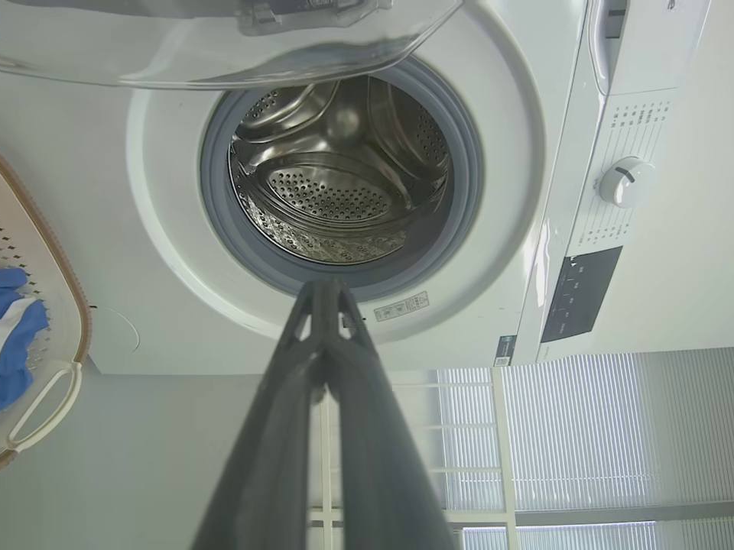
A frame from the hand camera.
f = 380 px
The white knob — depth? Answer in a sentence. The camera is 446mm from the white knob.
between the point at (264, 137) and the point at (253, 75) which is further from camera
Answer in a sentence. My answer is the point at (264, 137).
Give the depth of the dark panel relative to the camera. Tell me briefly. 555mm, roughly.
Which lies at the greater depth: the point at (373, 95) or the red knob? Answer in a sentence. I don't see a red knob.
